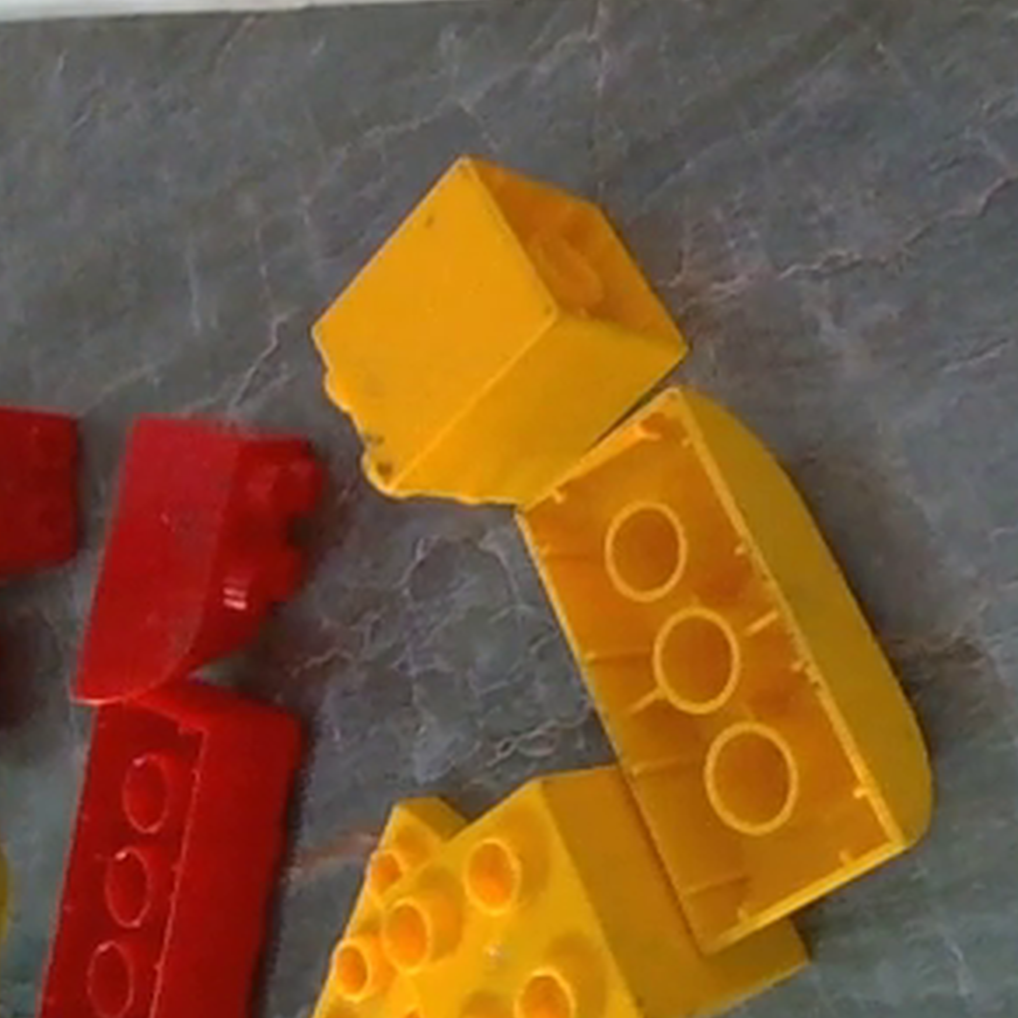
A curtain drawn across the picture starting from the left side would cover which first, the yellow cube @ <498, 327> or the curved yellow lego @ <715, 659>?
the yellow cube
Of the two ends of the x-interval covering the curved yellow lego @ <715, 659> and the yellow cube @ <498, 327>, which, left or right, is set by the yellow cube @ <498, 327>?
left
If fog creeps into the image from the bottom edge, which of the yellow cube @ <498, 327> or the curved yellow lego @ <715, 659> is swallowed first?
the curved yellow lego
